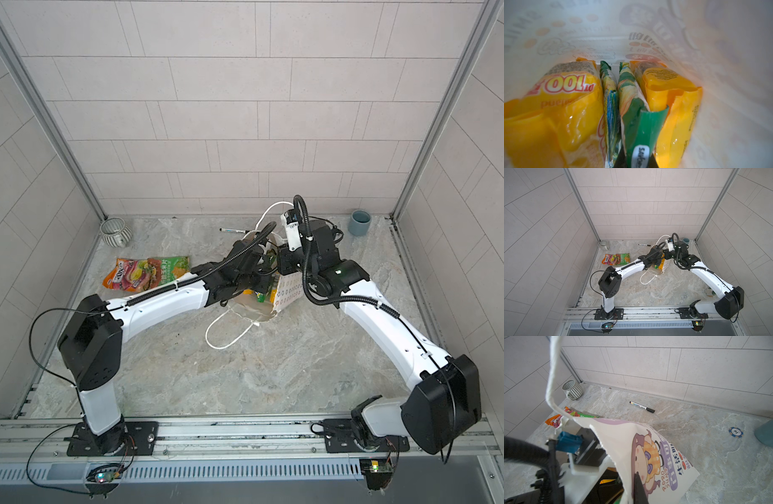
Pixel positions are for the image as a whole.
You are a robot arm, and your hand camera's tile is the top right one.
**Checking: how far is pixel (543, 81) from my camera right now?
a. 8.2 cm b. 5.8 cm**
a

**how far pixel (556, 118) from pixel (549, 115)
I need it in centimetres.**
0.5 cm

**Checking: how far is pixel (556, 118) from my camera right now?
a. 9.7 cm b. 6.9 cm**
b

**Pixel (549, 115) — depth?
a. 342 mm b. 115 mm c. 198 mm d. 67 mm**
d

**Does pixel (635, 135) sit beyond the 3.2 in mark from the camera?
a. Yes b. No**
b

